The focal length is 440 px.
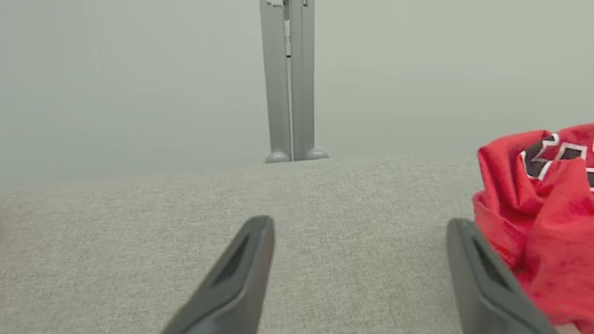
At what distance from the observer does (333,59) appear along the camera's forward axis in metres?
0.687

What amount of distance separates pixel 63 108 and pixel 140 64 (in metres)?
0.132

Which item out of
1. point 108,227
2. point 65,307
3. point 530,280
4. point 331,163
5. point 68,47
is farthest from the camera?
point 68,47

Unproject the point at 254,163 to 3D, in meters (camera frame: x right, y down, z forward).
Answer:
(-0.069, -0.004, 0.749)

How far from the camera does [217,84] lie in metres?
0.684

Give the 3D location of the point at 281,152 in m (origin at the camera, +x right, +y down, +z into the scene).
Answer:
(-0.024, -0.024, 0.746)

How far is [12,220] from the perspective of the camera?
34.3 cm

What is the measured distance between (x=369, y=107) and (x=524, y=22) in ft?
0.949

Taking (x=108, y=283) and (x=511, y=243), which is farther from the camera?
(x=108, y=283)

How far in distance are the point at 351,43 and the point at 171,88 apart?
0.279 m

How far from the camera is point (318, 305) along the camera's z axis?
0.241 meters

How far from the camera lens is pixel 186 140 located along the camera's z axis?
71.6 centimetres

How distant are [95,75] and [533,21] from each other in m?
0.683

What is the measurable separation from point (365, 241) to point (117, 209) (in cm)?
19.3

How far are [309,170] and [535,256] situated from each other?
0.803 ft

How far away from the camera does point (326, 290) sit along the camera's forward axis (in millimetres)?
251

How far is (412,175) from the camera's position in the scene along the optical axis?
1.280 feet

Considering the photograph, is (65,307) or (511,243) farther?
(65,307)

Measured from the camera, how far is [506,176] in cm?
22.0

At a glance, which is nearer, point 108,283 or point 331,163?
point 108,283

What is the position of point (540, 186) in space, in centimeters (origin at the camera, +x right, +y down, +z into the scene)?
(13.2, 1.0, 22.2)

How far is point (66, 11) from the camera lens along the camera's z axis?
61.8cm

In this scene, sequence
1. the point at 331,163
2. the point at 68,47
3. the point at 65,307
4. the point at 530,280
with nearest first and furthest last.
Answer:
1. the point at 530,280
2. the point at 65,307
3. the point at 331,163
4. the point at 68,47
